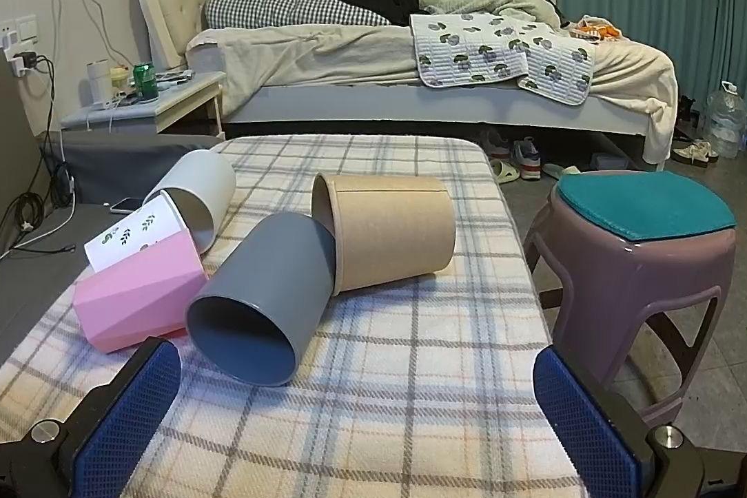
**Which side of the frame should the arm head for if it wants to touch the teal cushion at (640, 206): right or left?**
right

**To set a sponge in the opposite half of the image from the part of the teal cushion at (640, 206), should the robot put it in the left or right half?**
left

